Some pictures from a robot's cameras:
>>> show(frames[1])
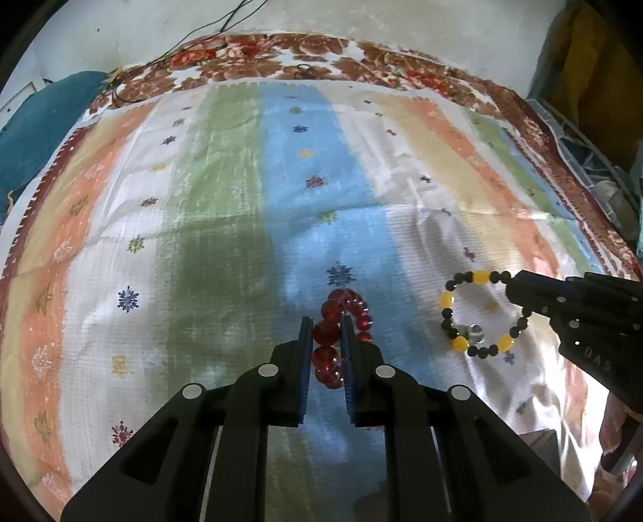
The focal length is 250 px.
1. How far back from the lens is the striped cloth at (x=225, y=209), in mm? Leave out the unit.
223
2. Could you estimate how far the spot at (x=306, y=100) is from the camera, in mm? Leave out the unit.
365
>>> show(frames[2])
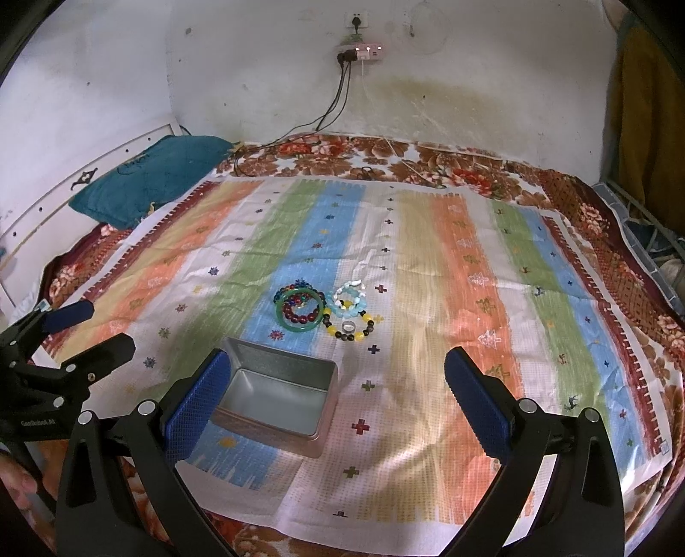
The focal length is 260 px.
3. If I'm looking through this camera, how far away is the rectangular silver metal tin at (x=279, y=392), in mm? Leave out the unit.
309
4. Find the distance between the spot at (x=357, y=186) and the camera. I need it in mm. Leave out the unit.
765
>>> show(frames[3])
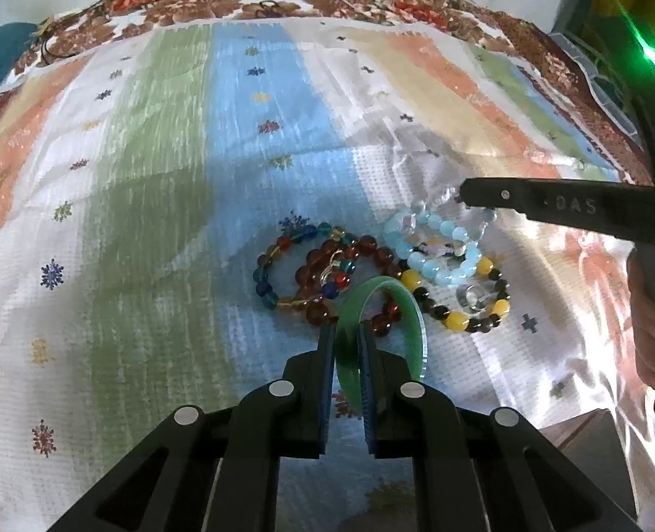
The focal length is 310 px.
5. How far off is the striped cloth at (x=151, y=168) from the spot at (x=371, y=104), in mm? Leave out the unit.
227
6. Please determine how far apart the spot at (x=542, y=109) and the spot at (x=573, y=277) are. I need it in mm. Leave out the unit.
448
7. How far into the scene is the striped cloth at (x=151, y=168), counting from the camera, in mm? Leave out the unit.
213
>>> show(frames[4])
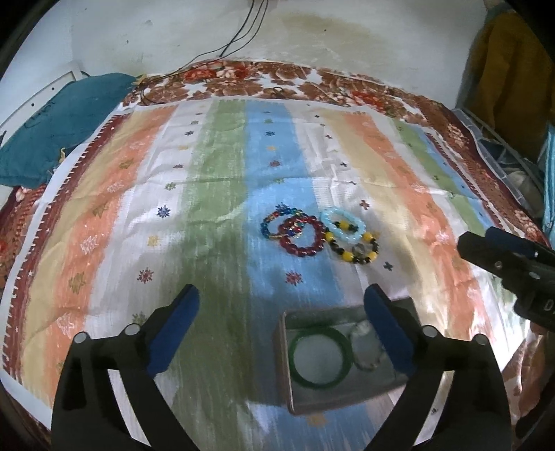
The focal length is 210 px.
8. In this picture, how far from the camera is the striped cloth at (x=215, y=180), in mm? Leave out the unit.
351
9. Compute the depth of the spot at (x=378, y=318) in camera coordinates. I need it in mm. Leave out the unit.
90
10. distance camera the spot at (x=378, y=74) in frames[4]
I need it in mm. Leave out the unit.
757
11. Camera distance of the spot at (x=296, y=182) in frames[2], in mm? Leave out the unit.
794
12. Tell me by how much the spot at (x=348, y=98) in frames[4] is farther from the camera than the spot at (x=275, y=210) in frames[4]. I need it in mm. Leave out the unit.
358
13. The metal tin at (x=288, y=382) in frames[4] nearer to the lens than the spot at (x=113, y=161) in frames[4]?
yes
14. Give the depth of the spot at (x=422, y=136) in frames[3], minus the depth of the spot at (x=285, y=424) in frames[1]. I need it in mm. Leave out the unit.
209
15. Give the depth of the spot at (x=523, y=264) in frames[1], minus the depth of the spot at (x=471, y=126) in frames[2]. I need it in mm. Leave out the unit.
-574
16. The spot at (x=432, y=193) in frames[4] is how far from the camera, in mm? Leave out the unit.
424
